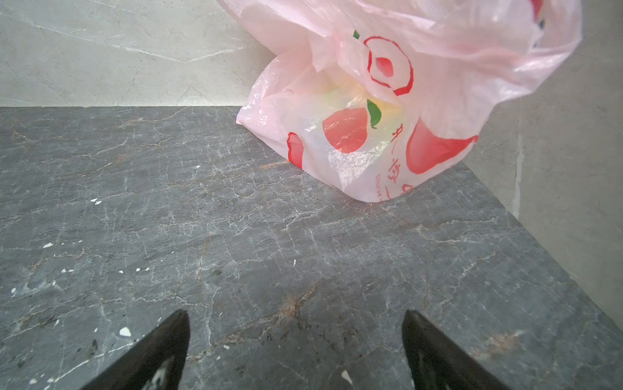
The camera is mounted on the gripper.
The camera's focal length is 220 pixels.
Operator: How much farther than the plastic bag at (354, 135) is the point at (77, 80) from the camera in centimetres? Tell me briefly.
Robot: Approximately 14.2 centimeters.
Operator: The point at (74, 202) and the point at (210, 83): which is further from the camera? Tell me briefly.
Robot: the point at (210, 83)
Operator: Checking: how far is the wall at (117, 50) from my camera right now in centimetres? Tell me briefly.
Robot: Its depth is about 35.2 centimeters.
Operator: How much further from the lens than the point at (358, 70) is the point at (367, 206) in centimetres? Tell me briefly.
Robot: 6.0 centimeters, approximately.
Operator: What's the distance to the point at (120, 332) from the camera position in centimetres? Tell me briefly.
Robot: 15.9 centimeters or so.
